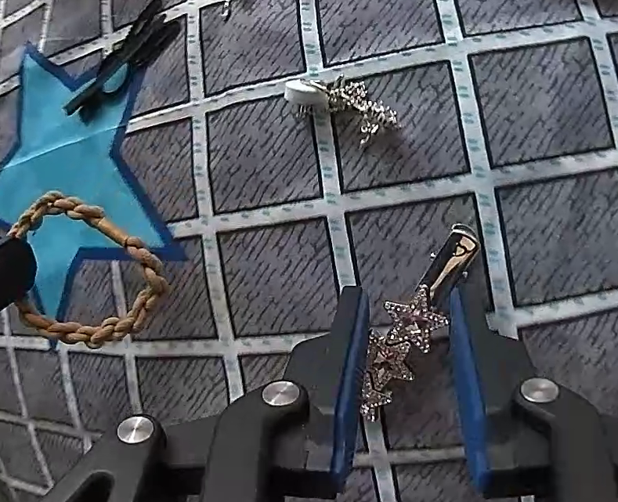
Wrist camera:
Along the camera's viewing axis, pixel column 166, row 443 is 7.6cm out.
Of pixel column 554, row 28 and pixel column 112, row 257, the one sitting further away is pixel column 112, row 257.
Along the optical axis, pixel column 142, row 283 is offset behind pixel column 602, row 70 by 5.4cm.
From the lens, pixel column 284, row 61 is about 14.4cm away.
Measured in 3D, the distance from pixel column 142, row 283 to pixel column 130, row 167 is 4.1cm.
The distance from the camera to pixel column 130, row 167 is 16.5cm.
